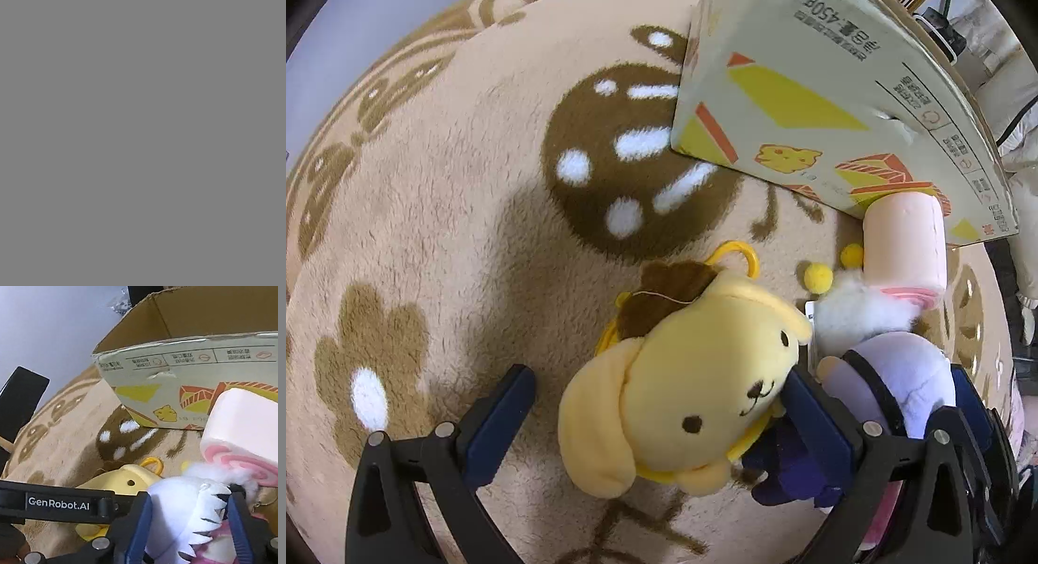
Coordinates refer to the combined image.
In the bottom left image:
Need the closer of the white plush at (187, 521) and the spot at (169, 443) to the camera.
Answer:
white plush at (187, 521)
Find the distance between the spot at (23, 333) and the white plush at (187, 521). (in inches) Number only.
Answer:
50.2
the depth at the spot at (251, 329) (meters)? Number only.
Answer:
0.256
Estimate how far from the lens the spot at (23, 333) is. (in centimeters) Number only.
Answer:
107.1
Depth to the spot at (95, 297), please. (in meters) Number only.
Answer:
1.165
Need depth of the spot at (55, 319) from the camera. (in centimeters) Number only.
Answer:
112.4
